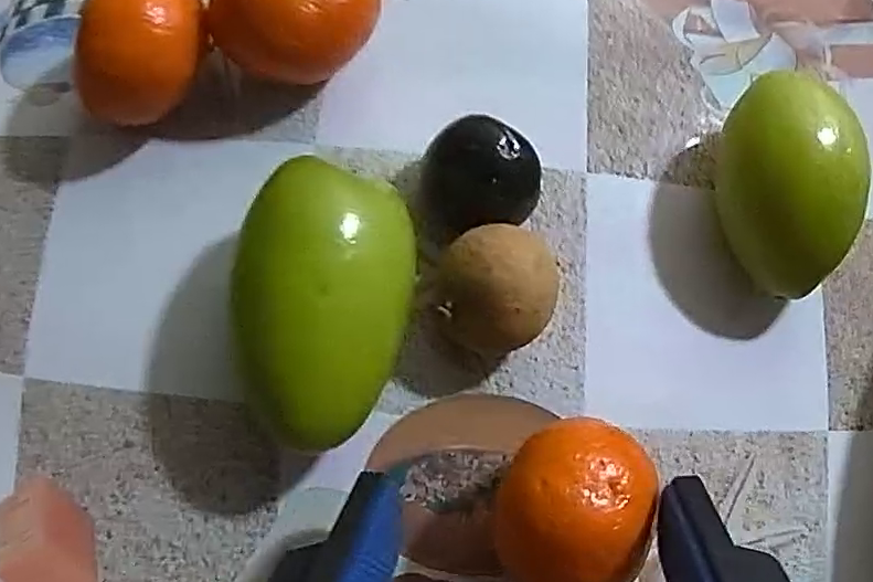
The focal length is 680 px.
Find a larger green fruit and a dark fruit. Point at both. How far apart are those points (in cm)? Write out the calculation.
Larger green fruit: at (323, 257), depth ≈ 11.3 cm
Dark fruit: at (483, 173), depth ≈ 13.6 cm
Difference across the image ≈ 3.2 cm
Depth difference = 13.6 - 11.3 = 2.3 cm
Total distance = √(difference across the image² + depth difference²) = √(3.2² + 2.3²) = 3.9 cm
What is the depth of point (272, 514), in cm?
13.3
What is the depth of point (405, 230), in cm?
12.7
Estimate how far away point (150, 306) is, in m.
0.14
